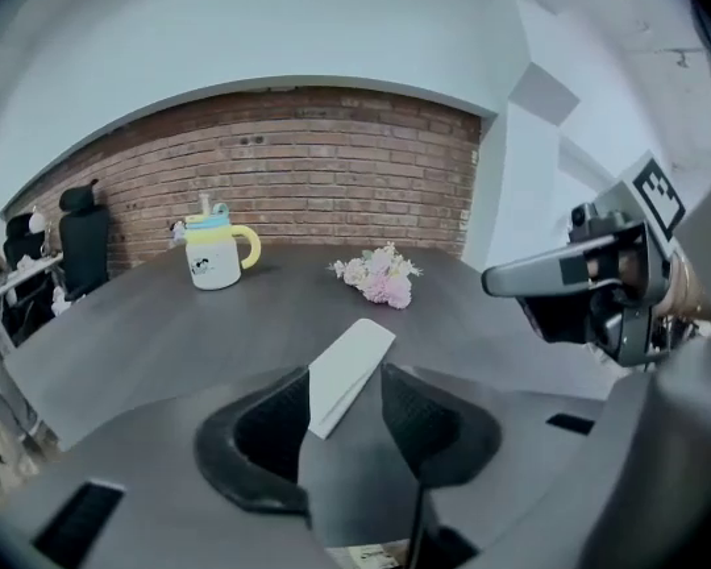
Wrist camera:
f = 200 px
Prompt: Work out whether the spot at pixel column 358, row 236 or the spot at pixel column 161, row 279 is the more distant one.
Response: spot at pixel column 358, row 236

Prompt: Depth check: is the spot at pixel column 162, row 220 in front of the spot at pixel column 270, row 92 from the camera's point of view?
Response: Nope.

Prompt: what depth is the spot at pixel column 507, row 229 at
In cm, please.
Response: 78.8

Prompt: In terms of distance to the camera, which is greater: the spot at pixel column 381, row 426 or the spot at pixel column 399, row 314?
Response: spot at pixel column 399, row 314

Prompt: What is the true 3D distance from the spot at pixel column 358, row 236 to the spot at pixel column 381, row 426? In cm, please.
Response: 83.0

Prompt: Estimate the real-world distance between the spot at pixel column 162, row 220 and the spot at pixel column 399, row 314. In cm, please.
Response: 120.4

